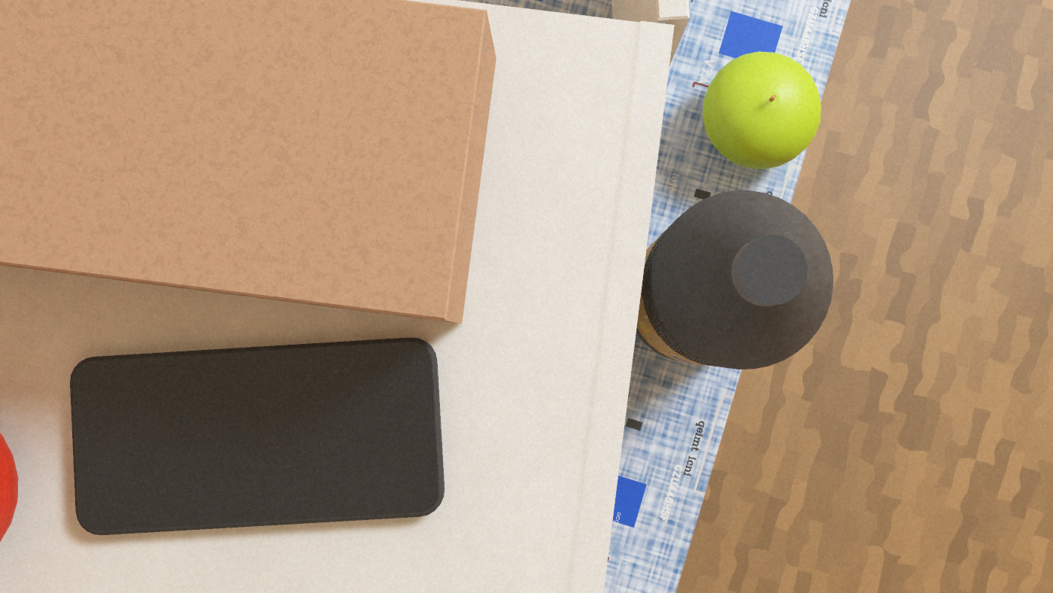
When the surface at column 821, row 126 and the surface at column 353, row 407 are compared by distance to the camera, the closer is the surface at column 353, row 407.
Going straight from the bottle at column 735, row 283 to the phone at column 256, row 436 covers 21.5 centimeters.
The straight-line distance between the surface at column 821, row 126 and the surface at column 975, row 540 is 57.1 centimeters.
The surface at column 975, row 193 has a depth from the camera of 158.3 centimeters.
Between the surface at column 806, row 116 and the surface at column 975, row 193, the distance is 91.3 centimeters.
